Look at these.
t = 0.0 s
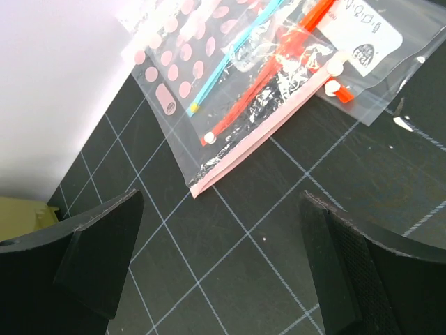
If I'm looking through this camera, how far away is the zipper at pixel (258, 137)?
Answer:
Close to 350 millimetres.
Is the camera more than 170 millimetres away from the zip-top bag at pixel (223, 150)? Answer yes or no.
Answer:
Yes.
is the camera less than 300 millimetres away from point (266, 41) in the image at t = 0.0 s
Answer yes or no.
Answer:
No.
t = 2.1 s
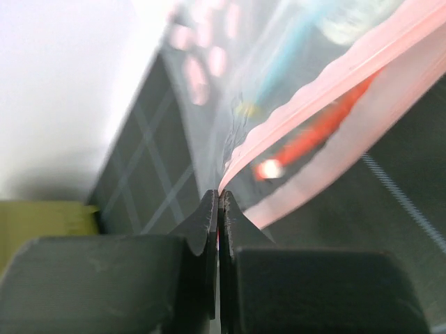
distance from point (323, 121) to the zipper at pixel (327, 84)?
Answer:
Just about 26 millimetres.
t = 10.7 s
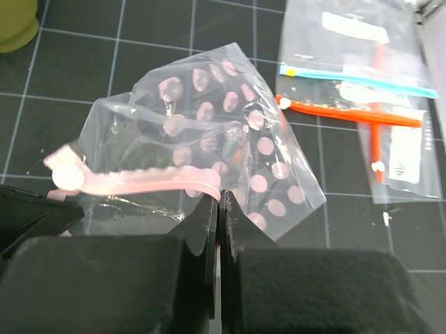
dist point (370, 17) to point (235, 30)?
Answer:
I'd say 262 millimetres.
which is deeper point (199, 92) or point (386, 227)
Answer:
Point (386, 227), by depth.
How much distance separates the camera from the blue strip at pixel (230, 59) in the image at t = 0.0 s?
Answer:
I'd say 388 millimetres.
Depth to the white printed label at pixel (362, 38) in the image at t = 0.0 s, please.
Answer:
The depth is 299 millimetres.
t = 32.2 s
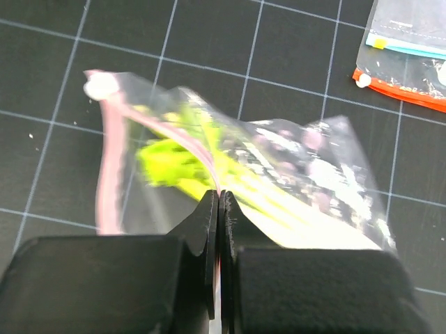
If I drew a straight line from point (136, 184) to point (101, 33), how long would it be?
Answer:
~191 millimetres
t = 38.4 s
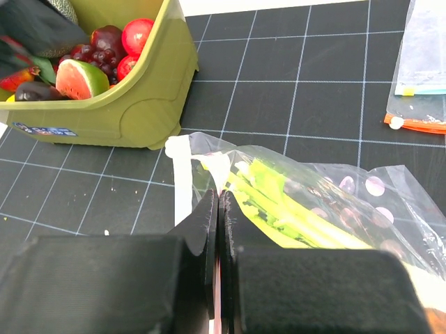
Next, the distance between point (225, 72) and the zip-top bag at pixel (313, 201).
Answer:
308 millimetres or so.
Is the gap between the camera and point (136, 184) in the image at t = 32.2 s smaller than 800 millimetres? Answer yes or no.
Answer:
Yes.
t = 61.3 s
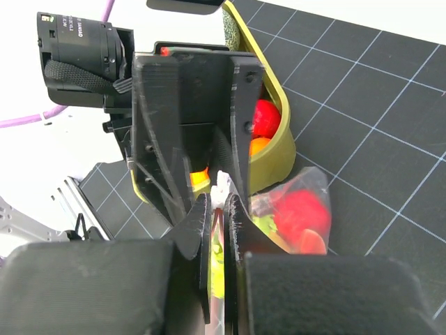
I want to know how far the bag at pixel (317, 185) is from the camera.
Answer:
Close to 462 millimetres.
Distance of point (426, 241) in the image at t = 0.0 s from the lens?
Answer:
Depth: 242 millimetres.
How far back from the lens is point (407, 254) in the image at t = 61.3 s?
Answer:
It's about 391 millimetres away.
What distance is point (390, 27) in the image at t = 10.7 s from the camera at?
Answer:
The camera is 501 millimetres from point (390, 27) in the image at t = 10.7 s.
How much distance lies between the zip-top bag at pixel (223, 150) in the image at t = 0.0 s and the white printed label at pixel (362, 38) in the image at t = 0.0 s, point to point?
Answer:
Straight line: 211 millimetres.
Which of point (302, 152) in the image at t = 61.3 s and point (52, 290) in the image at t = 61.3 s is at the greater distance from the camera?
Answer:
That's point (302, 152) in the image at t = 61.3 s.
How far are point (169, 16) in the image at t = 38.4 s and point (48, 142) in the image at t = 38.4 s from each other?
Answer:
About 345 millimetres.
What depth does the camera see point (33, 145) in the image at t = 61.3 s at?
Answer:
It's about 681 millimetres away.
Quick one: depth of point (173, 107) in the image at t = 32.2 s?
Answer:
Around 328 millimetres.
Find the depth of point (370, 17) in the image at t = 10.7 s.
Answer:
It's about 499 millimetres away.
